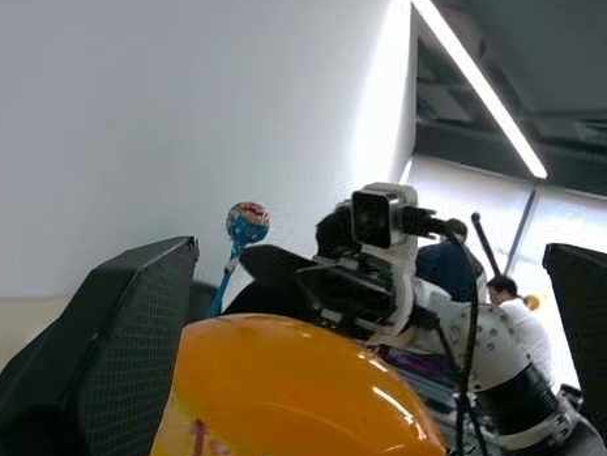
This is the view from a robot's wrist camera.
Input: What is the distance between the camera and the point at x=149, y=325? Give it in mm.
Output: Approx. 80 millimetres
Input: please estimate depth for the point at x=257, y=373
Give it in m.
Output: Approx. 0.213 metres
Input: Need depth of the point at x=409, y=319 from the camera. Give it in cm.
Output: Approx. 39.0 centimetres
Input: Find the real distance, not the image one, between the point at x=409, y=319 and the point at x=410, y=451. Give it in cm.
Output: Approx. 18.8 centimetres
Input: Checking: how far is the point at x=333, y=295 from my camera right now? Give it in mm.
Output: Approx. 335 millimetres
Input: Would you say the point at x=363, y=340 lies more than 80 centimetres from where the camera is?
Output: No
